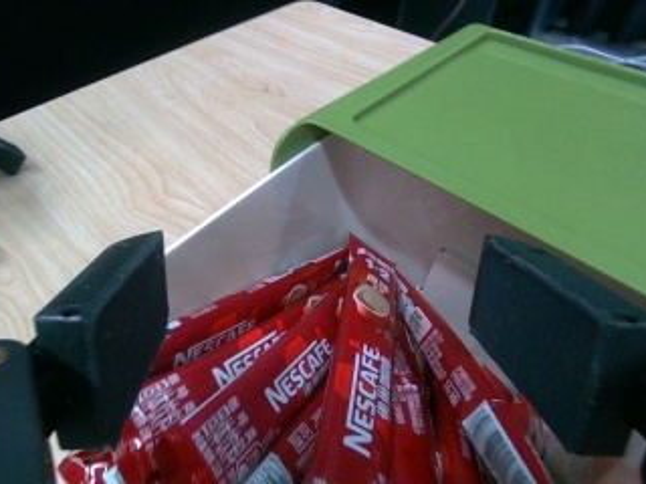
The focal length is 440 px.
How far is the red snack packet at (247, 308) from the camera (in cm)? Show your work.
Physical span ≈ 1.3 cm
Opposite edges: (239, 291), (254, 323)
Apparent span = sqrt((254 - 239)^2 + (323 - 291)^2) = 35 px
Distance from the camera = focal length * physical span / apparent span = 440 * 1.3 / 35 = 16.3 cm
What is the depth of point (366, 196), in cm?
19.6
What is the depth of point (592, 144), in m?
0.154
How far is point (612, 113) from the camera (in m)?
0.167
